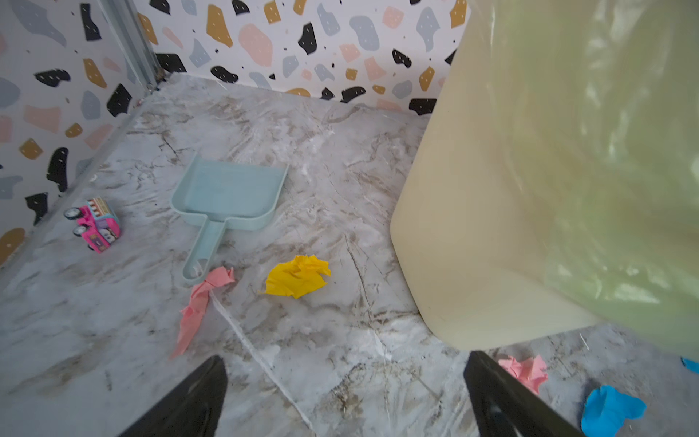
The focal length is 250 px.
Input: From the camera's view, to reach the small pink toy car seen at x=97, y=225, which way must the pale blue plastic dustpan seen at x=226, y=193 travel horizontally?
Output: left
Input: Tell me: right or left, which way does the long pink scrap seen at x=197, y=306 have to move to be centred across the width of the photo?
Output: right
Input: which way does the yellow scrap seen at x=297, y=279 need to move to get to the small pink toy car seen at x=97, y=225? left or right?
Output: left
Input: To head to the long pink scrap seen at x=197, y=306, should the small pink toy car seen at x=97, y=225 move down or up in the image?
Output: down
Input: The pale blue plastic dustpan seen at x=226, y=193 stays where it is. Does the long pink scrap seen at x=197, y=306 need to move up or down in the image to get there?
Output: up
